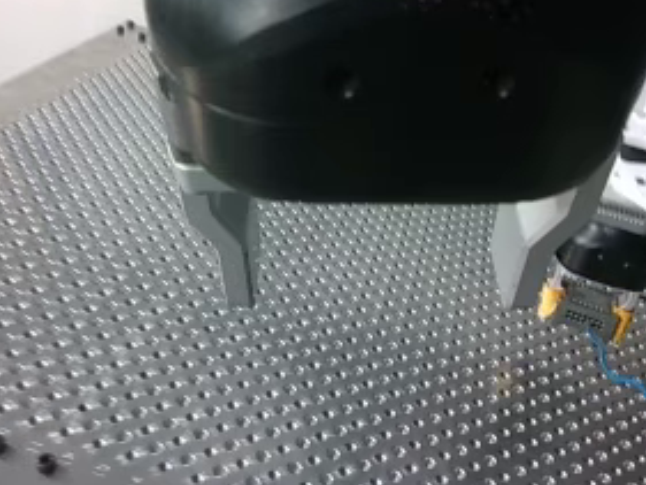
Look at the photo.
From the look of it, the spot at (490, 373) is 534 mm from the camera.
The spot at (12, 479) has a depth from the camera of 369 mm.
In this image, the depth of the spot at (171, 244) is roughly 571 mm.
Between the spot at (141, 187) and the spot at (605, 293), the more distant from the lens is the spot at (141, 187).
The depth at the spot at (589, 253) is 497 mm.
